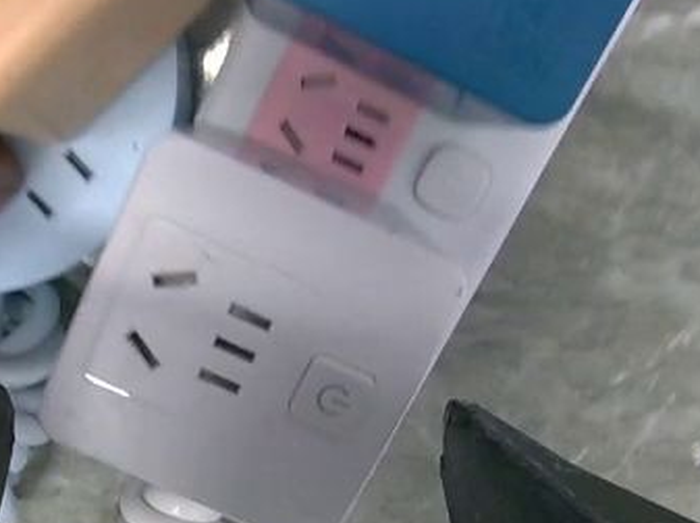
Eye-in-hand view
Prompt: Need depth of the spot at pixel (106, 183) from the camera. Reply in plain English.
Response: Approximately 18.4 centimeters.

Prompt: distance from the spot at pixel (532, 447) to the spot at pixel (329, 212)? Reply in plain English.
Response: They're about 4.8 centimeters apart.

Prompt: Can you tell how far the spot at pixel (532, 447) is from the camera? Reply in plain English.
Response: The depth is 12.0 centimeters.

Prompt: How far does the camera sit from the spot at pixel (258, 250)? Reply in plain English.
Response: 13.3 centimeters, roughly.

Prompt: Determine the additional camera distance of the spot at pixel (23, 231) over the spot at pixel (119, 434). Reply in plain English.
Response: 4.4 centimeters farther.

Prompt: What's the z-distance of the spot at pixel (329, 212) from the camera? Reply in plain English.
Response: Somewhere near 13.4 centimeters.

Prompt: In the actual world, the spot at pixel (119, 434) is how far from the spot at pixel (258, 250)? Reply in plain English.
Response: About 4.1 centimeters, straight-line.

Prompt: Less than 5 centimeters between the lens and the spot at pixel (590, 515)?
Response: no

